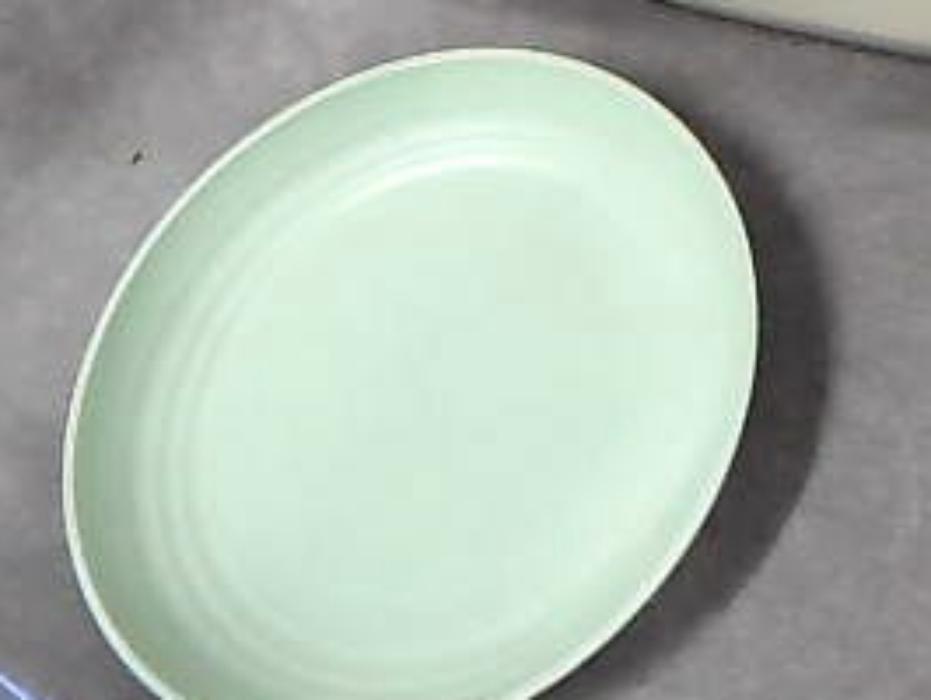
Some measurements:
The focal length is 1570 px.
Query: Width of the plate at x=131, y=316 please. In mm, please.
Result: Somewhere near 196 mm.
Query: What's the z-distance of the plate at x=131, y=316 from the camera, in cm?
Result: 45.4 cm or so.
